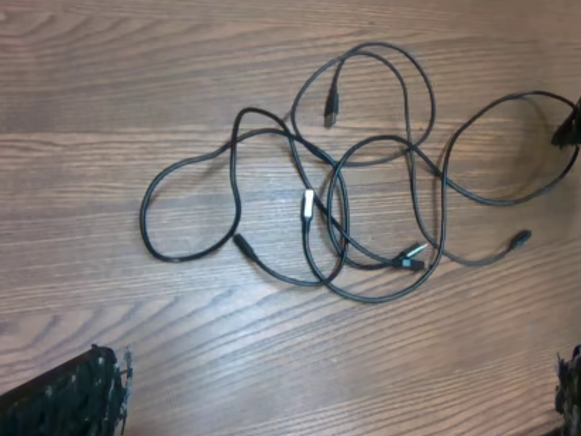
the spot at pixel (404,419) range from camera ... 43.6 centimetres
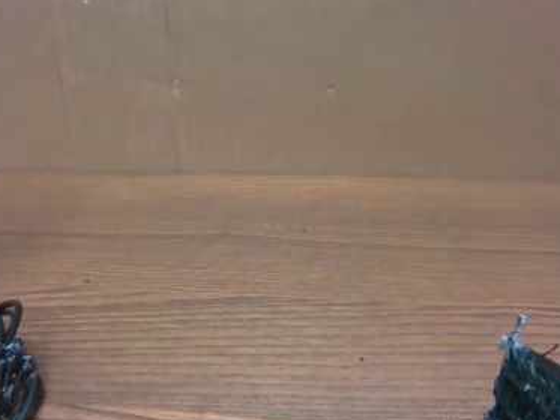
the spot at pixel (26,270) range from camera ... 45.0 centimetres
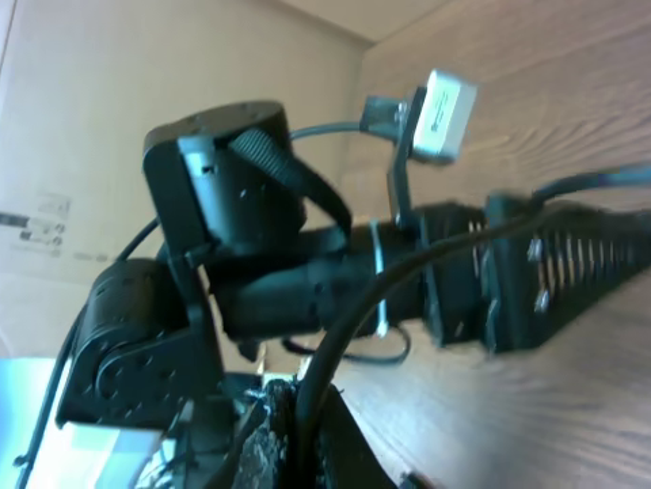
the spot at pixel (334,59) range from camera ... 101.6 centimetres
